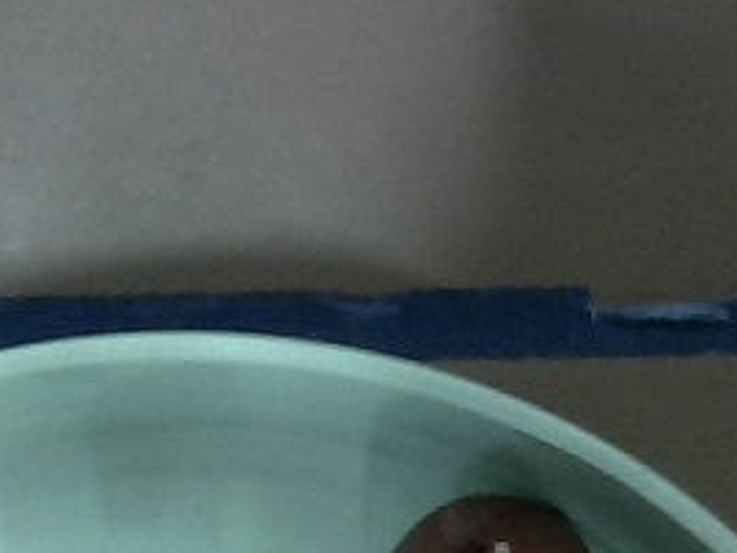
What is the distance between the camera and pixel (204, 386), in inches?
6.9 in.
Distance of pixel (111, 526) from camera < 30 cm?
yep
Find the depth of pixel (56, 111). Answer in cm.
The camera is 17.6 cm from pixel (56, 111).
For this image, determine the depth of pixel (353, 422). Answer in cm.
17.8 cm or so.
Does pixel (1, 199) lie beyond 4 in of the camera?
yep
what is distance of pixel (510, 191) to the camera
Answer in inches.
Around 7.1 in.
